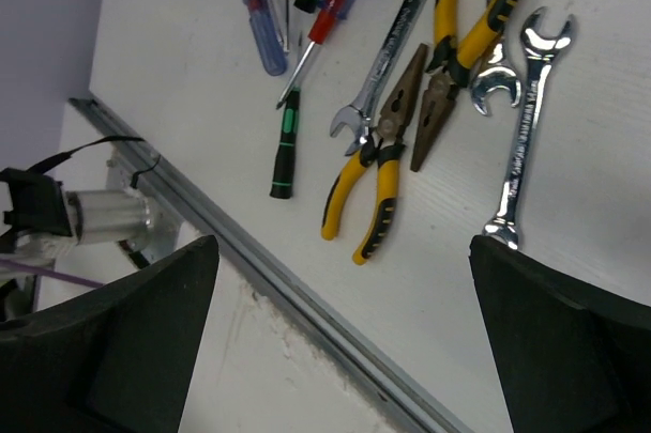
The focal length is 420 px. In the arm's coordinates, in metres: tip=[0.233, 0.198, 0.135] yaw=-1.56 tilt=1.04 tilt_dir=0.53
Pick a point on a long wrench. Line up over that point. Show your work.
Long wrench: pixel (496, 75)
Where the gripper would land: (496, 216)
Offset right in the picture: about 0.003 m
Offset up in the picture: about 0.087 m
Picture right, in the arm's axes = (cos(yaw), sin(yaw)) = (cos(-1.56), sin(-1.56)) = (0.011, -1.000)
Picture up, in the arm's axes = (-sin(yaw), cos(yaw)) = (1.000, 0.011)
Move = offset right * picture right + offset up * picture up = 0.003 * (0.011, -1.000) + 0.087 * (1.000, 0.011) = (0.087, -0.002) m
New position = tip + move = (0.233, 0.198) + (0.087, -0.002) = (0.320, 0.196) m
Distance to move = sqrt(0.087^2 + (-0.002)^2) = 0.087 m
Lined up already (within 0.02 m)? 0.087 >= 0.02, so no
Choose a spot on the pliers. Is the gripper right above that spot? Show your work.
Pliers: pixel (398, 109)
Where the gripper would land: (496, 216)
Offset right in the picture: about -0.064 m
Offset up in the picture: about 0.073 m
Picture right, in the arm's axes = (cos(yaw), sin(yaw)) = (cos(-1.56), sin(-1.56)) = (0.011, -1.000)
Picture up, in the arm's axes = (-sin(yaw), cos(yaw)) = (1.000, 0.011)
Move = offset right * picture right + offset up * picture up = -0.064 * (0.011, -1.000) + 0.073 * (1.000, 0.011) = (0.072, 0.065) m
New position = tip + move = (0.233, 0.198) + (0.072, 0.065) = (0.305, 0.263) m
Distance to move = sqrt(0.072^2 + 0.065^2) = 0.097 m
Lined up (within 0.02 m)? 0.097 >= 0.02, so no
